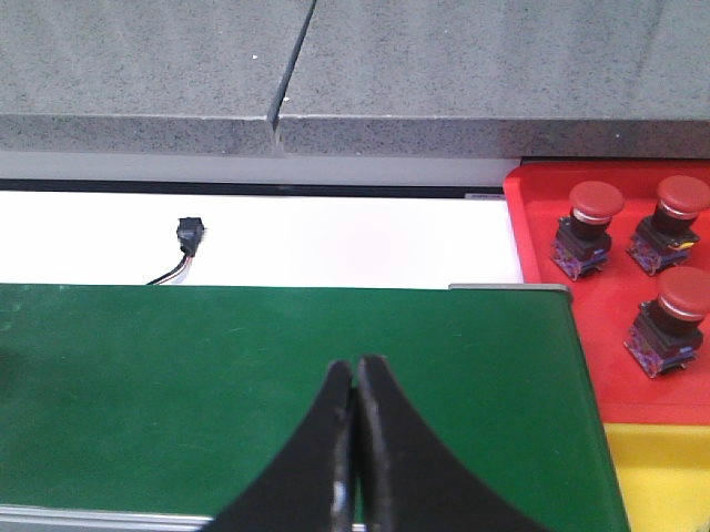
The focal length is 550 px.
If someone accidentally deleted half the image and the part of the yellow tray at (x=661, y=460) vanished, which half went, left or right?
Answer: right
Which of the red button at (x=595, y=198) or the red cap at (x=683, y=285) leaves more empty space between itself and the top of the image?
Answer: the red cap
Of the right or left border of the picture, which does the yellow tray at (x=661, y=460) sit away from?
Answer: left
